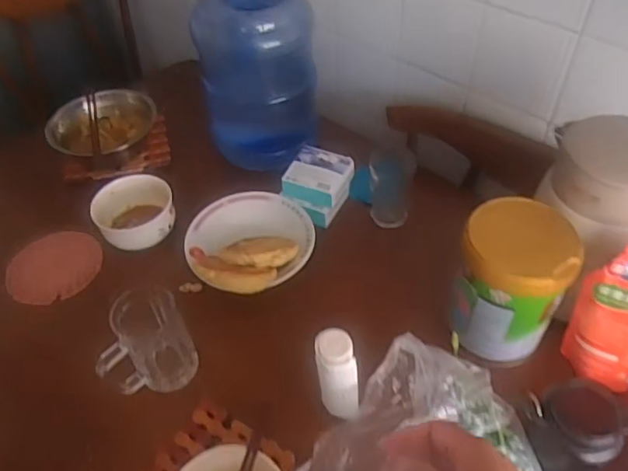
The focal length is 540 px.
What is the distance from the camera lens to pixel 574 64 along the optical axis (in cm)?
85.0

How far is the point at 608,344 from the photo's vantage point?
67.4 cm

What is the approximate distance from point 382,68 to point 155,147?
0.502 meters

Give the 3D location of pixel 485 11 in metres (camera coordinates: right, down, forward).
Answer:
(0.285, -0.373, 0.902)

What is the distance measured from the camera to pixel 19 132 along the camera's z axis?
188.6 cm

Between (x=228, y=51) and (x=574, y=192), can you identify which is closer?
(x=574, y=192)

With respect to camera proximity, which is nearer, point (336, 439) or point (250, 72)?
point (336, 439)

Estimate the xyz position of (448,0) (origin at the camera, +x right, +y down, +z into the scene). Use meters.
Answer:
(0.233, -0.406, 0.937)

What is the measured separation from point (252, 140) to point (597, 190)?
616 millimetres

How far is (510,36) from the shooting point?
0.898 m

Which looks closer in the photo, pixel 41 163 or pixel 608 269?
pixel 608 269

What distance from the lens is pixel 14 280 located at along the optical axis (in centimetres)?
86.1

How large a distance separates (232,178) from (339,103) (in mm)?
461

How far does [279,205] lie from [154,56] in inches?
47.07

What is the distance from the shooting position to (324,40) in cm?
119.6

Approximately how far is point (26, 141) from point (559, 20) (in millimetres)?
1763

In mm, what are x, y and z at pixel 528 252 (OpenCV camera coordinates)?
(243, 19, 615)

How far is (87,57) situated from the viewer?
1.937 m

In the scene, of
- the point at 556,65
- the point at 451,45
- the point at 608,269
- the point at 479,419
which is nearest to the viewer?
the point at 479,419

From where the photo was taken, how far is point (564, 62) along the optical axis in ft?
2.823

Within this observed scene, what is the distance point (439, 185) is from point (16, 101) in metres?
1.472

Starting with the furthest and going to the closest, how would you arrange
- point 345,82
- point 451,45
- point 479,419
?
point 345,82, point 451,45, point 479,419

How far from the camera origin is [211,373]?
761 mm
